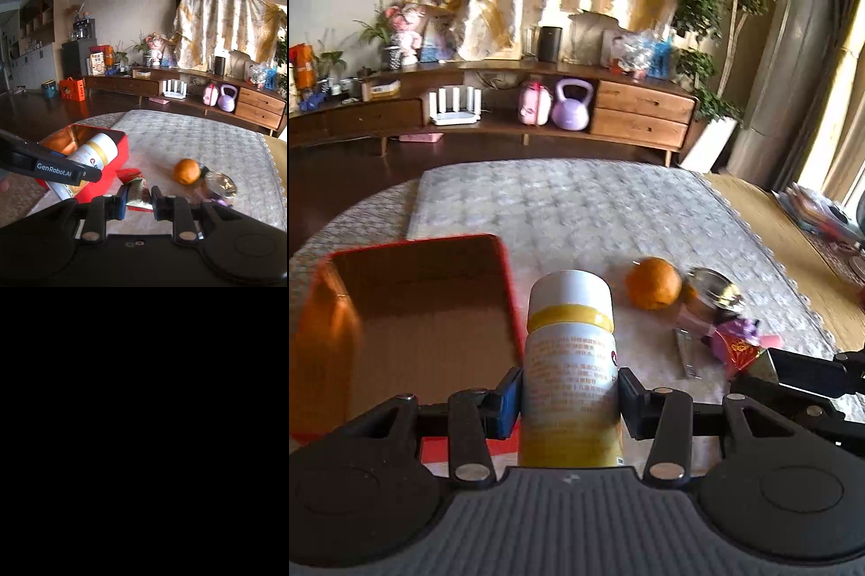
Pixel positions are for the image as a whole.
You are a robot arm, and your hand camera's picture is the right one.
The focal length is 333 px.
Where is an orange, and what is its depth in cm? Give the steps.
Position in the image: (653, 284)
Edge pixels: (626, 290), (680, 277)
Apparent size = √((680 − 626)² + (290 − 277)²) = 56 px
Real size ≈ 5.8 cm
Depth = focal length × real size / apparent size = 333 × 5.8 / 56 = 34.5 cm
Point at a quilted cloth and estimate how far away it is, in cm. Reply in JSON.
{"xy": [574, 213], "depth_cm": 45.9}
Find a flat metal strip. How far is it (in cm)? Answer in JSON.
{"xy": [686, 355], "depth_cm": 31.6}
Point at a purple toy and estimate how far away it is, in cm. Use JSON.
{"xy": [738, 333], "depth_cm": 28.9}
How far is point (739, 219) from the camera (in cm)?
53.2
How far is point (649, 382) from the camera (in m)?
0.295
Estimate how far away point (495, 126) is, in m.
1.507
